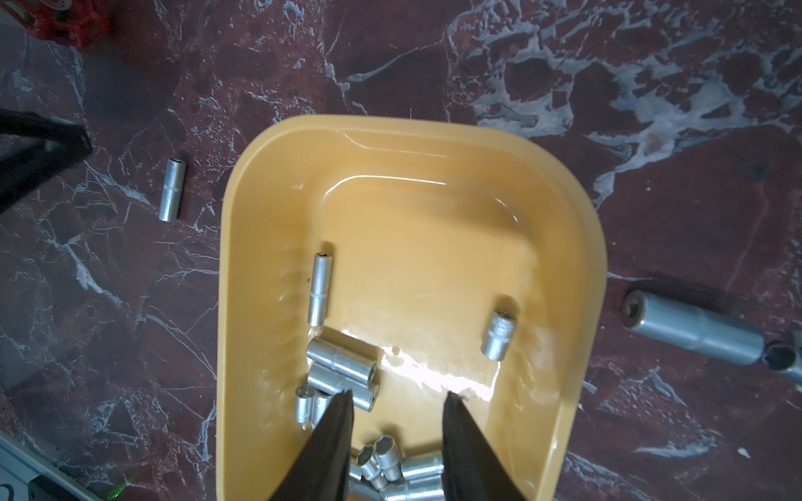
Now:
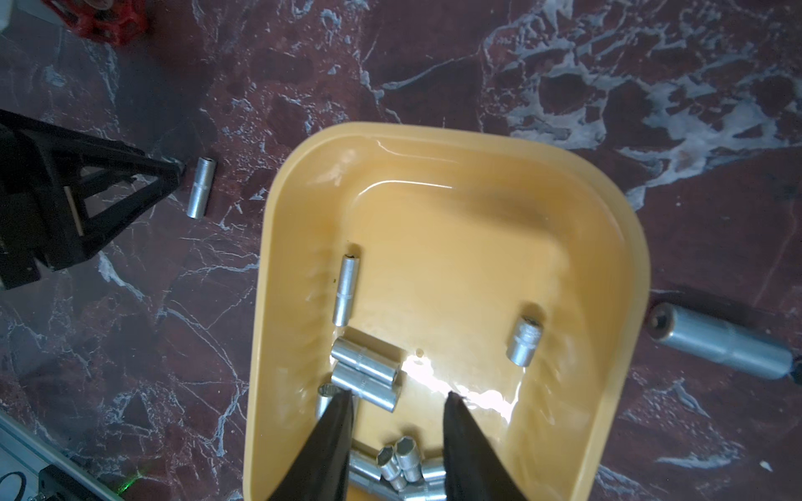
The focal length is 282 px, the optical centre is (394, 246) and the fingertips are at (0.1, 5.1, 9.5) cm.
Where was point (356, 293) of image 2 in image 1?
[330, 292]
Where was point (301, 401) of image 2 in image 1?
[279, 402]
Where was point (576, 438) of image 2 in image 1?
[541, 432]
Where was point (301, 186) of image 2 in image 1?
[261, 183]
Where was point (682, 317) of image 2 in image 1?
[653, 305]
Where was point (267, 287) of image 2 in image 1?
[228, 289]
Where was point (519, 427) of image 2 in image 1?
[496, 421]
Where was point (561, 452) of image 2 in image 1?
[532, 445]
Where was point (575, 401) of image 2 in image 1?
[545, 395]
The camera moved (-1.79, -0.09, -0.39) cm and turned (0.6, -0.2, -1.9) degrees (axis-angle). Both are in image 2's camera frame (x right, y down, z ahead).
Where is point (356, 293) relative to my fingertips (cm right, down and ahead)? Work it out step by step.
In image 1: (330, 292)
Lens distortion: small
Without the rotation = (330, 292) rotated by (-0.6, 0.2, 1.9) degrees = (329, 293)
Disparity in x = 329 - 356 = -27 px
Pixels from centre = 329 - 394 = -65 px
Depth = (focal length · move right - pixels from centre · move ahead) / disparity = (282 · (-1.79) - (-65) · (-0.39)) / (-27) = (-504.78 - 25.35) / (-27) = -530.13 / (-27) = 19.6 cm
Right of the camera ≈ -2.7 cm
Down from the camera ≈ 3.1 cm
Offset = (right, down, depth) - fingertips = (-2.7, 3.1, 19.6) - (0.1, 5.1, 9.5) = (-2.8, -2.0, 10.1) cm
Would the fingertips close on that exact spot? no
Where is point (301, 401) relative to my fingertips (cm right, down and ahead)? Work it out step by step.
In image 1: (279, 402)
Lens distortion: small
Without the rotation = (279, 402) rotated by (-0.6, 0.2, 1.9) degrees = (274, 402)
Disparity in x = 274 - 301 = -27 px
Pixels from centre = 274 - 394 = -120 px
Depth = (focal length · move right - pixels from centre · move ahead) / disparity = (282 · (-1.79) - (-120) · (-0.39)) / (-27) = (-504.78 - 46.8) / (-27) = -551.58 / (-27) = 20.4 cm
Right of the camera ≈ -6.7 cm
Down from the camera ≈ 10.5 cm
Offset = (right, down, depth) - fingertips = (-6.7, 10.5, 20.4) - (0.1, 5.1, 9.5) = (-6.8, 5.4, 10.9) cm
Would the fingertips close on that exact spot? no
